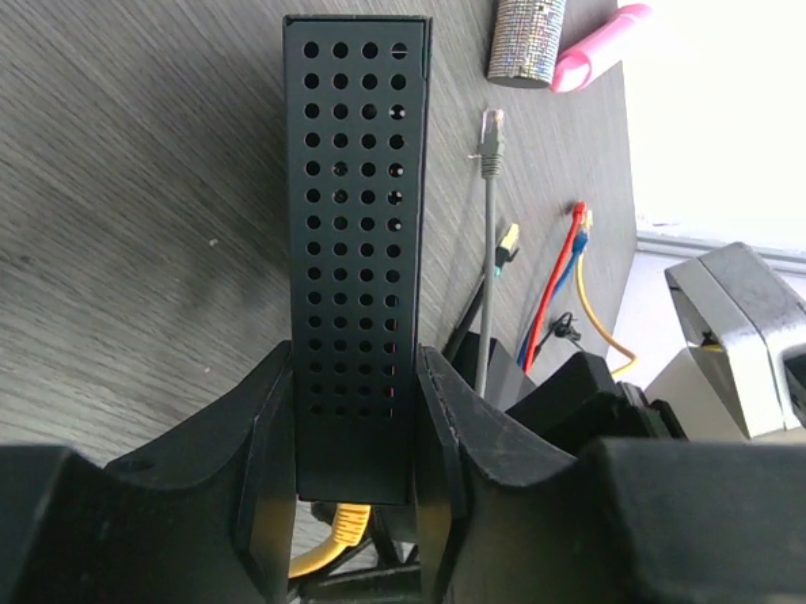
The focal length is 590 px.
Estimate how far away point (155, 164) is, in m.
0.18
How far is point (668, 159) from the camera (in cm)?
78.9
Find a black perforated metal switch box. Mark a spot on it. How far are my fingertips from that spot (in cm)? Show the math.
Where the fingertips would meet: pixel (349, 351), depth ≈ 14.9 cm
Black perforated metal switch box: pixel (356, 54), depth ≈ 9.9 cm
Ahead = object depth - fingertip depth = 9.9 - 14.9 = -5.0 cm
Right of the fingertips ≈ 0.2 cm
Down from the fingertips ≈ -5.6 cm
Distance = sqrt(ahead^2 + right^2 + down^2) = sqrt((-5.0)^2 + 0.2^2 + (-5.6)^2) = 7.5 cm
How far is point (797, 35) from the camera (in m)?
0.56
